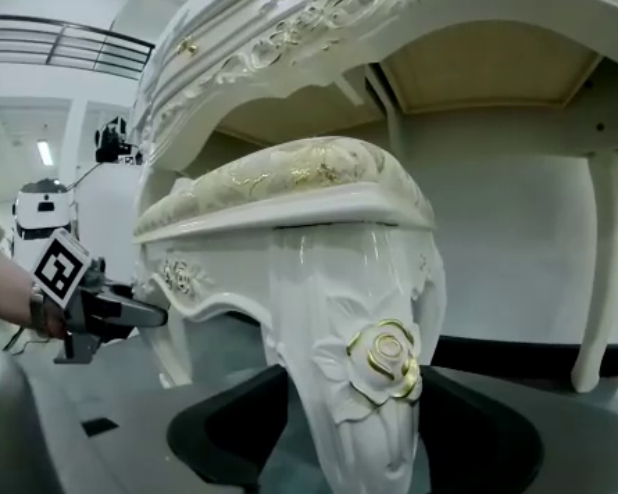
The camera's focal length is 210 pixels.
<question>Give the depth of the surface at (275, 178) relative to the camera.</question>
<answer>98 millimeters</answer>
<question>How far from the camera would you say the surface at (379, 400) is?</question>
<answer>58 millimeters</answer>
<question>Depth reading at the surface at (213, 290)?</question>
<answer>127 millimeters</answer>
